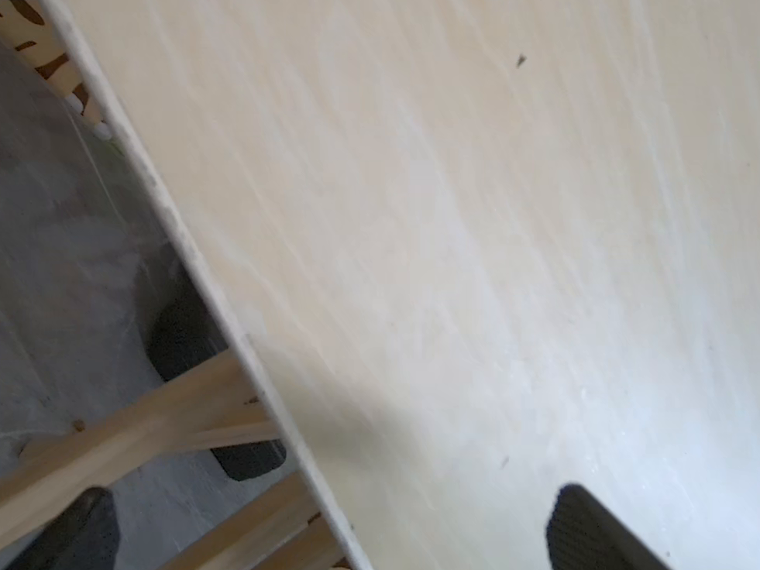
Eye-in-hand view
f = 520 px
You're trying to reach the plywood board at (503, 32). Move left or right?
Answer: Right, that's it.
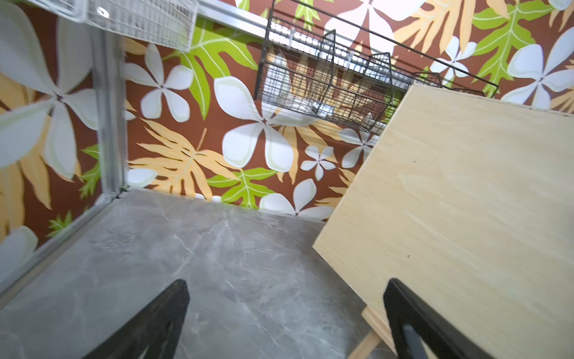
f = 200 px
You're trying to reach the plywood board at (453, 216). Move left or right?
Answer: Right, that's it.
